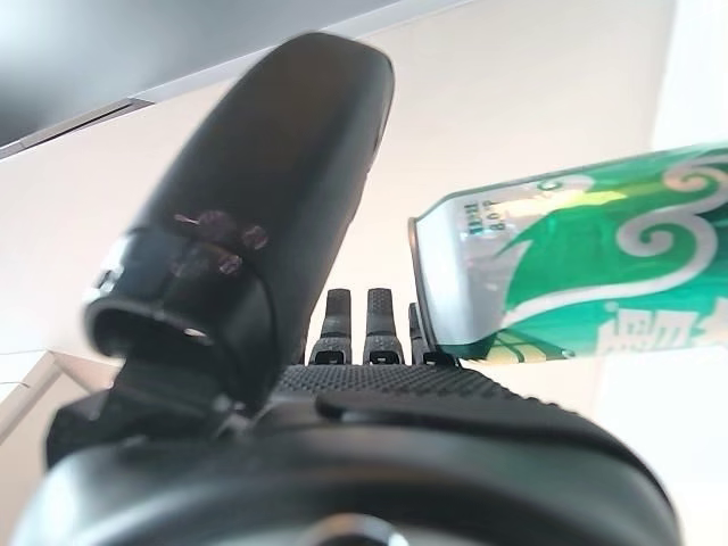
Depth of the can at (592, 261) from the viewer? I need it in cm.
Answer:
8.5 cm
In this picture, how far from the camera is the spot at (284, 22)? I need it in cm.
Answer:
24.0 cm
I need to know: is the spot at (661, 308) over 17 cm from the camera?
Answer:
no
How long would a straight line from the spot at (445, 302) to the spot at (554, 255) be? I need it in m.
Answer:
0.030 m
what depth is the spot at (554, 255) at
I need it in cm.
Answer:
8.8 cm
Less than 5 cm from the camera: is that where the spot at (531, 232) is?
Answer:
no
